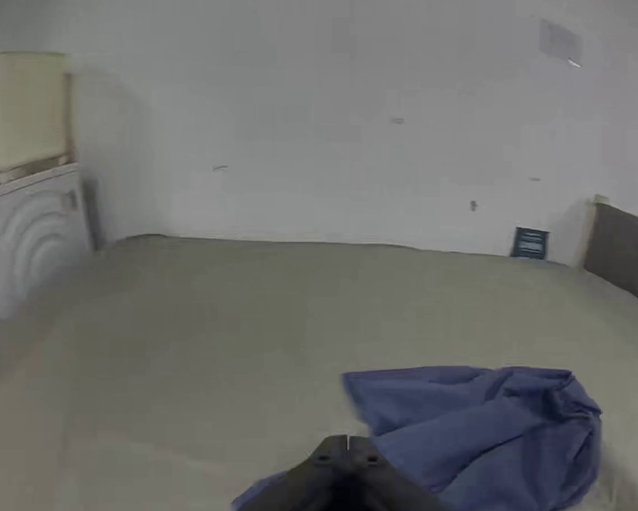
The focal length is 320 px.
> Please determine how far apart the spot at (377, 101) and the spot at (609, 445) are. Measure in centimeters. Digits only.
117.7
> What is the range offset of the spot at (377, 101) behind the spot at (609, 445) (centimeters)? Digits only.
77.6
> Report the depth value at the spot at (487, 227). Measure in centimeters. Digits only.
119.7
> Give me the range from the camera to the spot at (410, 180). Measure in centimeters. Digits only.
115.9
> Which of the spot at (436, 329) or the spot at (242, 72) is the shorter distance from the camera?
spot at (436, 329)
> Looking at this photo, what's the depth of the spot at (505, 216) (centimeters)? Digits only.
117.4
